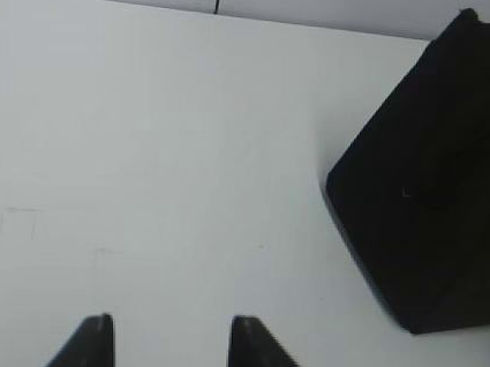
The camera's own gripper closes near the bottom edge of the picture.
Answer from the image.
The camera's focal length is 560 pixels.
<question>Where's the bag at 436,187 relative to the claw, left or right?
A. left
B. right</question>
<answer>B</answer>
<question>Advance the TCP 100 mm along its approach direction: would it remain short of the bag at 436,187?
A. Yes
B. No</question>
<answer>A</answer>
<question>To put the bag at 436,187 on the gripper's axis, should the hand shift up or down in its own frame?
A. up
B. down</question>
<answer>B</answer>
